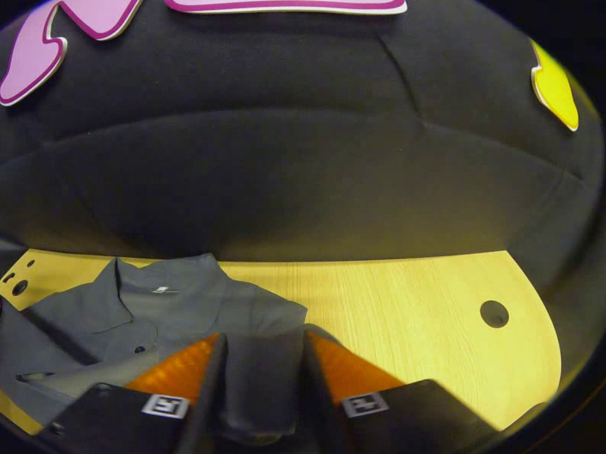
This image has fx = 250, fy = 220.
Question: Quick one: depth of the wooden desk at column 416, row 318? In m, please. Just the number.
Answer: 0.247

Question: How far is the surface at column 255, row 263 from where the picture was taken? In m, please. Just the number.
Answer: 0.322

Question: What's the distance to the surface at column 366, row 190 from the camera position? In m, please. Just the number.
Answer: 0.218

